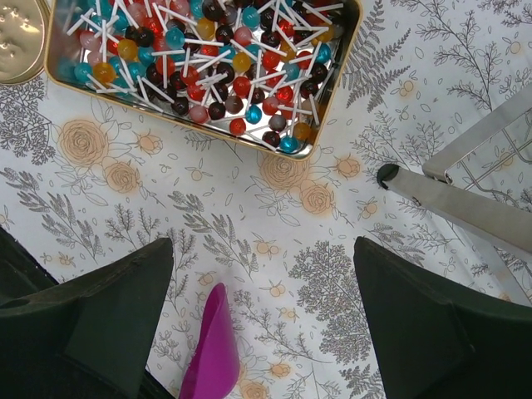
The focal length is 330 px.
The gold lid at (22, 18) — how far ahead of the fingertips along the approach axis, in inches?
about 6.9 in
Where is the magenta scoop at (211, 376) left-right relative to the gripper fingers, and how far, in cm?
left by 4.4 cm
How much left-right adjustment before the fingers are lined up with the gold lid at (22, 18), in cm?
left by 17.8 cm
